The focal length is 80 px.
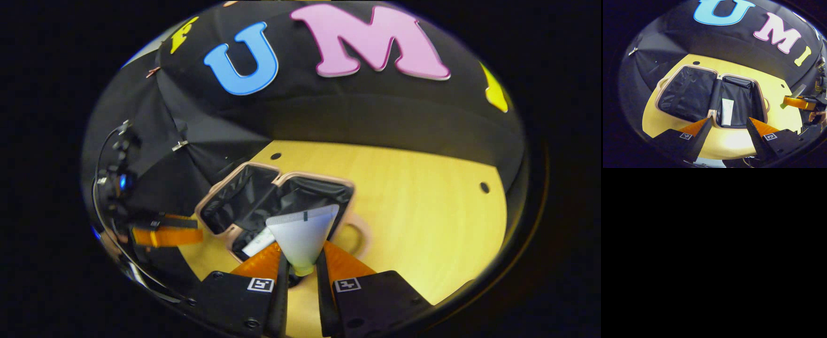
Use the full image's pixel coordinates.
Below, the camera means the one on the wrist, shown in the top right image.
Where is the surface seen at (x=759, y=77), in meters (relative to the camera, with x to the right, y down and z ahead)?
(0.356, -0.064, 0.524)

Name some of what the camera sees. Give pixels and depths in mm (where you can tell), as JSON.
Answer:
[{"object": "desk", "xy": [730, 142]}, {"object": "suitcase", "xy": [711, 98], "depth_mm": 301}]

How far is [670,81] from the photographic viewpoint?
309mm

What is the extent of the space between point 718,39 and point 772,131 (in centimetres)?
51.6

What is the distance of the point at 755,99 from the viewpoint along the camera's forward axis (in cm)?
33.6

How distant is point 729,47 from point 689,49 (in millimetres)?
310

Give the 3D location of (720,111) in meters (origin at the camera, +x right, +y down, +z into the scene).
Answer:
(0.021, 0.129, 0.291)

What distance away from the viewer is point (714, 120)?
23.7 centimetres

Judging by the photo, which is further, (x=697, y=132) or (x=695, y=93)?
(x=695, y=93)

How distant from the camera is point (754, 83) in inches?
14.91

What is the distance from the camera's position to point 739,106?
0.324 m

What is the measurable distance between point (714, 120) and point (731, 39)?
48.6 centimetres

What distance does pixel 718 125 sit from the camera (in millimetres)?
230

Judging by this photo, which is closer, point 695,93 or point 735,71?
point 695,93

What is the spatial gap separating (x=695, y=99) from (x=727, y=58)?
15.96 inches

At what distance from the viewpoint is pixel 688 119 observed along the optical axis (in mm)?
240

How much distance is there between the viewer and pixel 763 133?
6.1cm

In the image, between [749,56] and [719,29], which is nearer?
[719,29]
